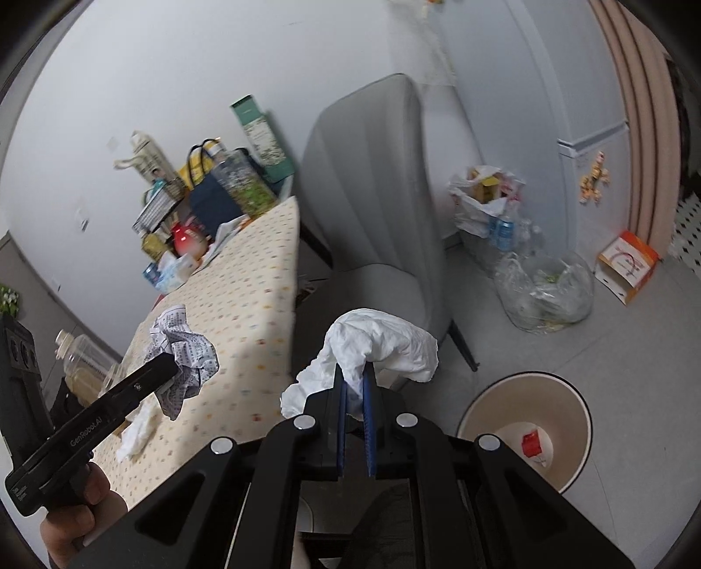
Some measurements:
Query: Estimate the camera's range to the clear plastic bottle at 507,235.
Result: 30.8 in
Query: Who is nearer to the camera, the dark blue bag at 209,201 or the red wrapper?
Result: the red wrapper
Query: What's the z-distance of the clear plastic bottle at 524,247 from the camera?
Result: 32.0 in
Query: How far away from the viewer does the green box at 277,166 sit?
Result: 34.4 in
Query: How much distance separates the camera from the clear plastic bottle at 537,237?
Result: 32.3 in
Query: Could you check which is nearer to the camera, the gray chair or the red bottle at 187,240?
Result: the gray chair
